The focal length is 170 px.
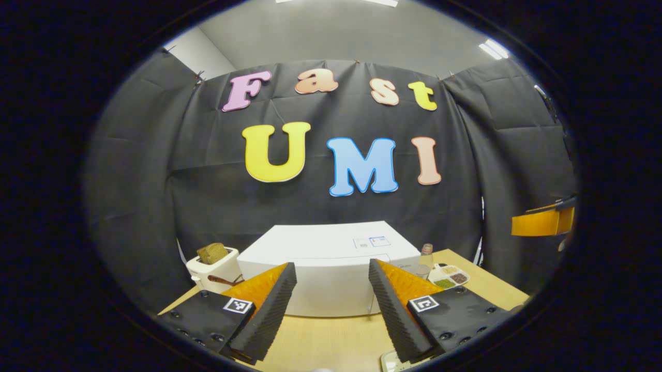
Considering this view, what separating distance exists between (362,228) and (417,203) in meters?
0.467

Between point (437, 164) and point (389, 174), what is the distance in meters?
0.344

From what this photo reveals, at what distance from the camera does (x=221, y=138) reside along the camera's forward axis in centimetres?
70.7

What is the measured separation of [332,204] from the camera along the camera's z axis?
30.90 inches

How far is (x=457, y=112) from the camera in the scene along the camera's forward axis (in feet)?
2.671

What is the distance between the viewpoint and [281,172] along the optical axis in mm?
750

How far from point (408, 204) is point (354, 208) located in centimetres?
30.6

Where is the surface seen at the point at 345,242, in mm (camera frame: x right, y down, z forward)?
(41, 161, 419)

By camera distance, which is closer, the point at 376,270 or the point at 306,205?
the point at 376,270

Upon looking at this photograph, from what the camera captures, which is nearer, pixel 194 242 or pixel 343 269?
pixel 343 269

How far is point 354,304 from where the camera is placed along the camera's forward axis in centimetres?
31.3

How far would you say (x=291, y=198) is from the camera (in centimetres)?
75.6

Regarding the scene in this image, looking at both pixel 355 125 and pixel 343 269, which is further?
pixel 355 125

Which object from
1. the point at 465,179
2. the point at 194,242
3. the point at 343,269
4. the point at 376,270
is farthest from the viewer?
the point at 465,179

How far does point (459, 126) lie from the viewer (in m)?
0.806

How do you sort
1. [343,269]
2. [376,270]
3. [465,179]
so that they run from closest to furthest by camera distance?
1. [376,270]
2. [343,269]
3. [465,179]

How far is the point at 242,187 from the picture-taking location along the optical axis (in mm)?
713

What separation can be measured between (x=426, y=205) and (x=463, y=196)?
298 mm

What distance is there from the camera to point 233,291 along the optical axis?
77 mm

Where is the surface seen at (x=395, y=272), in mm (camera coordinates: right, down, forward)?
(53, 76, 111)

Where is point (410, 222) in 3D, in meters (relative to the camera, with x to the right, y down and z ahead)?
(0.439, 0.207, 0.804)

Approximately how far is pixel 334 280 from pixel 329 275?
0.88 inches

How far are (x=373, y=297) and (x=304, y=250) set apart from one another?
221 millimetres
